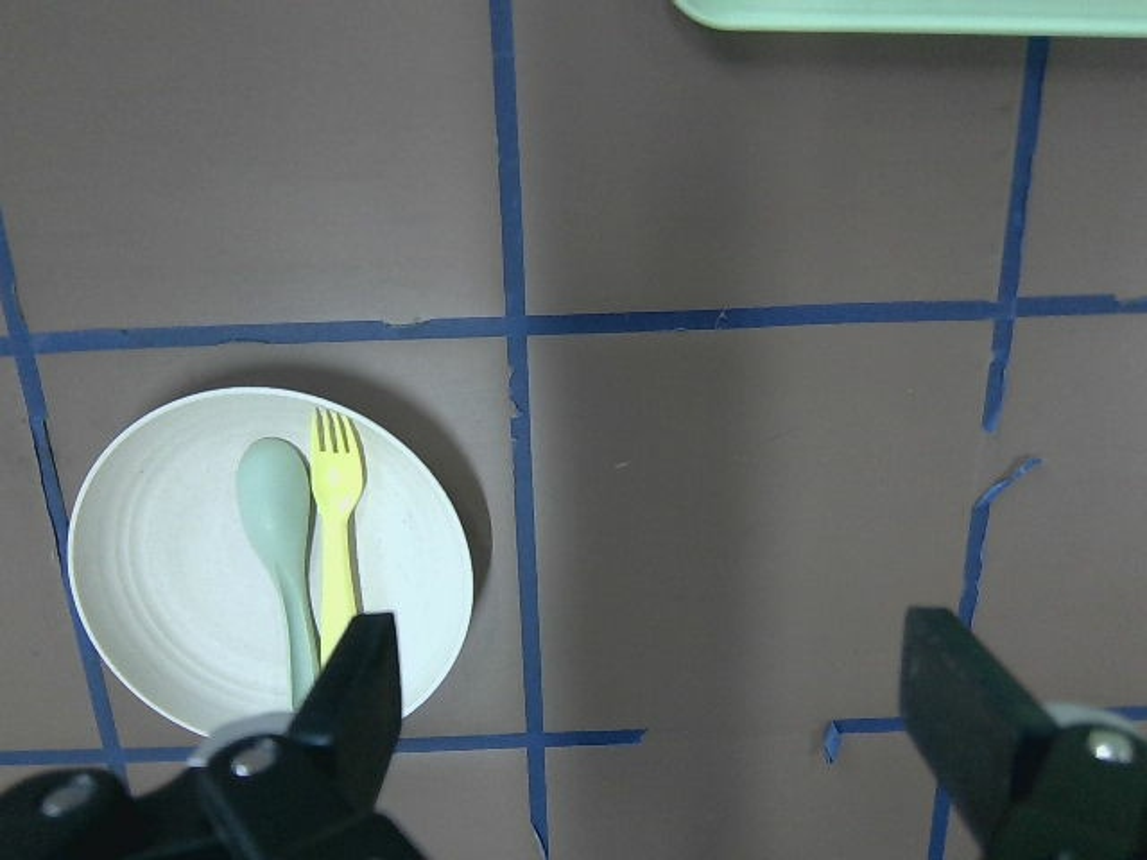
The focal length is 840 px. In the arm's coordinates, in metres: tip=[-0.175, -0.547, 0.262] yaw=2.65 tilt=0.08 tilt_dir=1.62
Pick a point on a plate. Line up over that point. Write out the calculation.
Plate: at (176, 599)
Where the gripper would land: (600, 361)
Offset right in the picture ~ -0.227 m
Offset up in the picture ~ -0.124 m
Picture right, in the arm's axes = (cos(yaw), sin(yaw)) = (cos(2.65), sin(2.65)) = (-0.882, 0.472)
Picture up, in the arm's axes = (-sin(yaw), cos(yaw)) = (-0.472, -0.882)
Move = offset right * picture right + offset up * picture up = -0.227 * (-0.882, 0.472) + (-0.124) * (-0.472, -0.882) = (0.259, 0.002) m
Goal = tip + move = (-0.175, -0.547) + (0.259, 0.002) = (0.084, -0.545) m
Distance to move = sqrt(0.259**2 + 0.002**2) = 0.259 m
Lined up before moving (within 0.02 m)? 0.259 >= 0.02, so no
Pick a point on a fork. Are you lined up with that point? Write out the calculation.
Fork: at (336, 457)
Where the gripper would land: (600, 361)
Offset right in the picture ~ -0.130 m
Offset up in the picture ~ -0.043 m
Picture right, in the arm's axes = (cos(yaw), sin(yaw)) = (cos(2.65), sin(2.65)) = (-0.882, 0.472)
Picture up, in the arm's axes = (-sin(yaw), cos(yaw)) = (-0.472, -0.882)
Move = offset right * picture right + offset up * picture up = -0.130 * (-0.882, 0.472) + (-0.043) * (-0.472, -0.882) = (0.135, -0.023) m
Goal = tip + move = (-0.175, -0.547) + (0.135, -0.023) = (-0.040, -0.570) m
Distance to move = sqrt(0.135**2 + (-0.023)**2) = 0.137 m
Lined up (within 0.02 m)? 0.137 >= 0.02, so no
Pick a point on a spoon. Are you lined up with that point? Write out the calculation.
Spoon: at (273, 482)
Where the gripper would land: (600, 361)
Offset right in the picture ~ -0.165 m
Offset up in the picture ~ -0.057 m
Picture right, in the arm's axes = (cos(yaw), sin(yaw)) = (cos(2.65), sin(2.65)) = (-0.882, 0.472)
Picture up, in the arm's axes = (-sin(yaw), cos(yaw)) = (-0.472, -0.882)
Move = offset right * picture right + offset up * picture up = -0.165 * (-0.882, 0.472) + (-0.057) * (-0.472, -0.882) = (0.172, -0.028) m
Goal = tip + move = (-0.175, -0.547) + (0.172, -0.028) = (-0.003, -0.575) m
Distance to move = sqrt(0.172**2 + (-0.028)**2) = 0.174 m
Lined up (within 0.02 m)? 0.174 >= 0.02, so no
